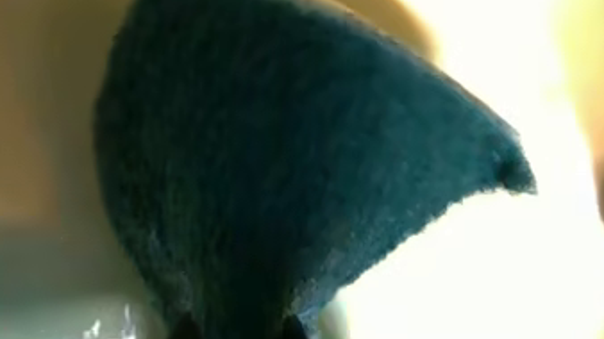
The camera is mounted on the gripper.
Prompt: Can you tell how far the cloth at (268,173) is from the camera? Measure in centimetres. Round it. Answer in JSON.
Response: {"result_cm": 9}

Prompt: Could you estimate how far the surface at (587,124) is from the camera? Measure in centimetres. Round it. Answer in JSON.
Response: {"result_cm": 14}

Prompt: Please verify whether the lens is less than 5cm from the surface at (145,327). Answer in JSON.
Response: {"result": false}

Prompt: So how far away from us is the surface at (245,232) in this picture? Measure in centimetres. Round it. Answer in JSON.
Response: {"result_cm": 9}

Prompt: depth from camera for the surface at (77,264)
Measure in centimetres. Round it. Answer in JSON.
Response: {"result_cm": 10}

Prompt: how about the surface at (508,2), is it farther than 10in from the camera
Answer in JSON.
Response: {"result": false}

